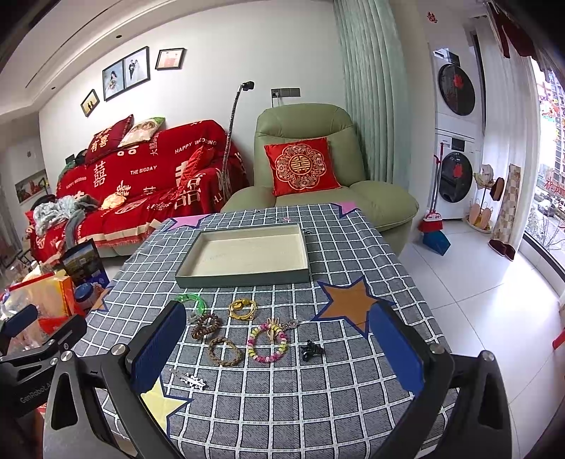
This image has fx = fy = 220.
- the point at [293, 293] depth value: 0.41 metres
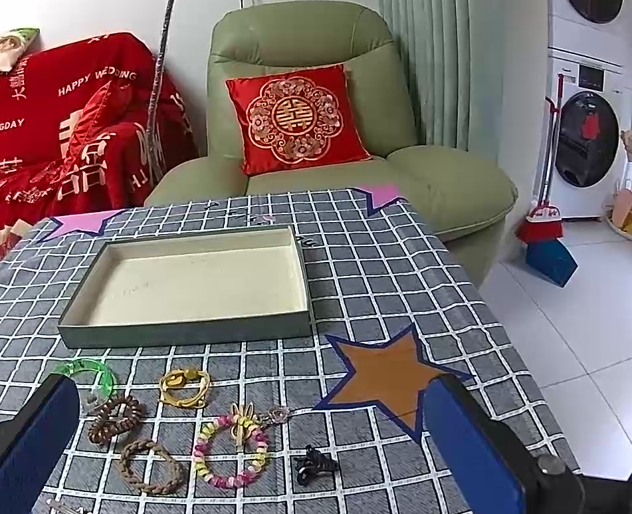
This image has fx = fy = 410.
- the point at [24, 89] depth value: 1.42 metres
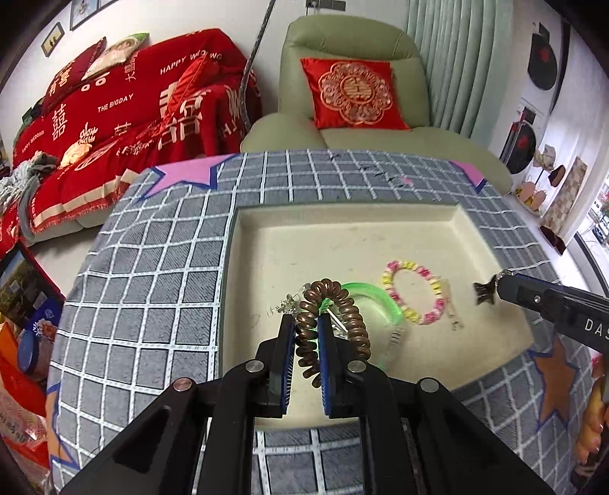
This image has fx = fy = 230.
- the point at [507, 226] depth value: 0.31 metres
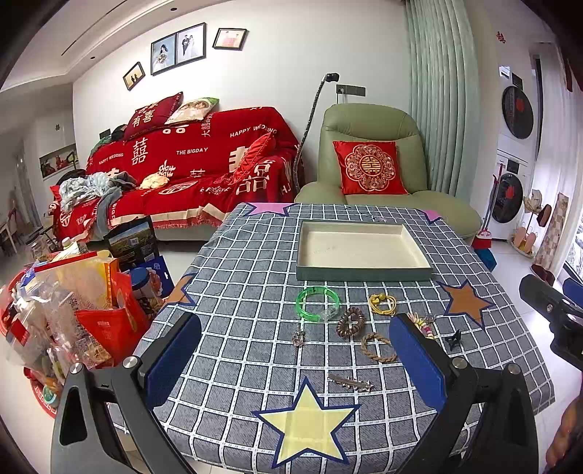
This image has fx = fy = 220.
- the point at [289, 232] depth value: 0.62 metres
